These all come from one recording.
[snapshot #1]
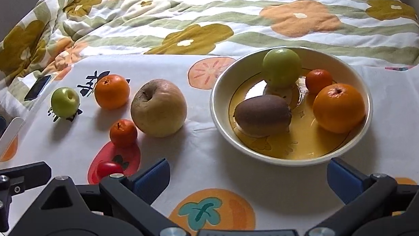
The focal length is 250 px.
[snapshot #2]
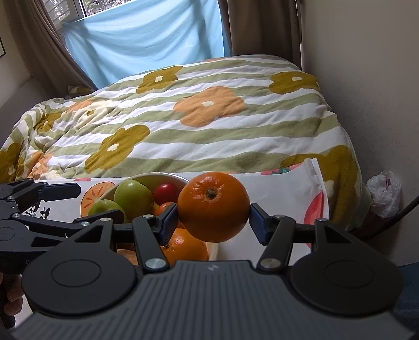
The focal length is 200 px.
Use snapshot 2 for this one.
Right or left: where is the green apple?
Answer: left
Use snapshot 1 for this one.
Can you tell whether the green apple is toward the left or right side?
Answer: left
